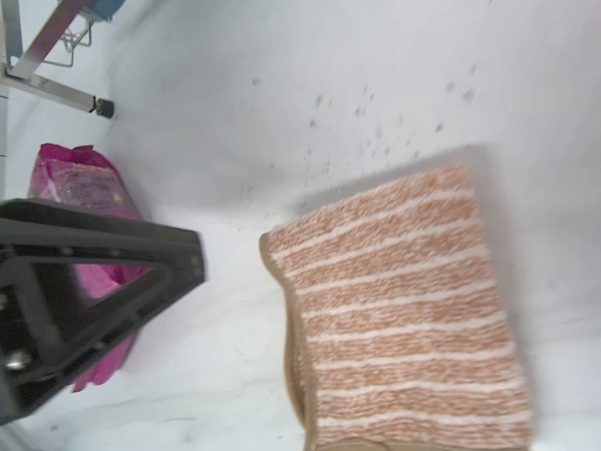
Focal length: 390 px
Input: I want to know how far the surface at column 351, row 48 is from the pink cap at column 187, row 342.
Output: I don't see any pink cap in this image.
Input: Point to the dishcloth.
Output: column 399, row 316
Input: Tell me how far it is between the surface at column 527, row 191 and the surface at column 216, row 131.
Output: 220 millimetres
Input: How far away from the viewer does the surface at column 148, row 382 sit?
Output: 349 millimetres
